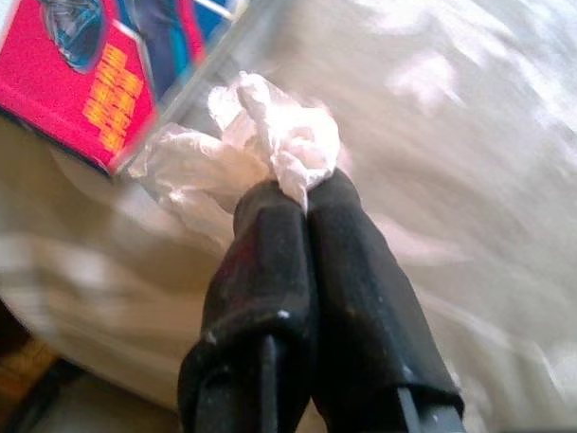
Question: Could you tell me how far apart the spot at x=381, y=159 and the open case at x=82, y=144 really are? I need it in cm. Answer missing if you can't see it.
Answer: missing

Question: From the camera's point of view, is the crumpled white tissue at x=264, y=135 or the spot at x=82, y=309 farther away? Answer missing if you can't see it.
Answer: The spot at x=82, y=309

